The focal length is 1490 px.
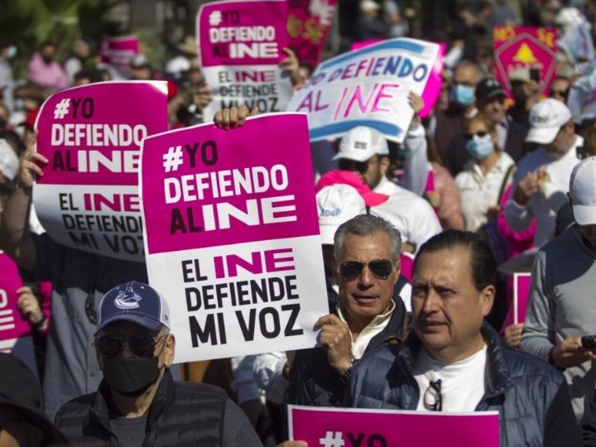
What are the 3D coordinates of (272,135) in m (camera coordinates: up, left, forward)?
(0.34, 0.10, 5.80)

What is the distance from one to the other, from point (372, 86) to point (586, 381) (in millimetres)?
3308

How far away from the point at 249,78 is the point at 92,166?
3.48 m

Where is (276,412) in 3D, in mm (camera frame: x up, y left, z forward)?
(-900, 100, 7113)

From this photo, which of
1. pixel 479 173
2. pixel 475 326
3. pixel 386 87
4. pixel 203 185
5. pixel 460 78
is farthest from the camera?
pixel 460 78

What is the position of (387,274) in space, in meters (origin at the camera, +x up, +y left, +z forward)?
(-0.18, -0.32, 5.30)

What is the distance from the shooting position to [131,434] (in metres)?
4.53

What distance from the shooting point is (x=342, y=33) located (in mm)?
32559

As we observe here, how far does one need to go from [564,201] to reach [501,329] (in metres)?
1.22

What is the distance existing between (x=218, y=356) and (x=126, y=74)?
14.4 meters

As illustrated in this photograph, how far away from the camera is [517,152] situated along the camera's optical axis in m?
11.9

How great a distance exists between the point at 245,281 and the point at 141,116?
1259 mm

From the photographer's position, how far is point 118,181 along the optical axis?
6586 millimetres

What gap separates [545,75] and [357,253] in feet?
29.5

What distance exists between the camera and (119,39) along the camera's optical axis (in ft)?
64.6

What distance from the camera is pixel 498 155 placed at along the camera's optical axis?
10.8 meters

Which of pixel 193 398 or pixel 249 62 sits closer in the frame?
pixel 193 398

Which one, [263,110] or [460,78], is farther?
[460,78]

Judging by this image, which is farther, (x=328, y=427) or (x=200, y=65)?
(x=200, y=65)

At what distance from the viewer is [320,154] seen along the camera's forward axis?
31.4 ft

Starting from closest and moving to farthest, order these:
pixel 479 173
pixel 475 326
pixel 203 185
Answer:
pixel 475 326 → pixel 203 185 → pixel 479 173

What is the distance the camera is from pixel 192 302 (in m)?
5.76

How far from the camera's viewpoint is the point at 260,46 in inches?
391
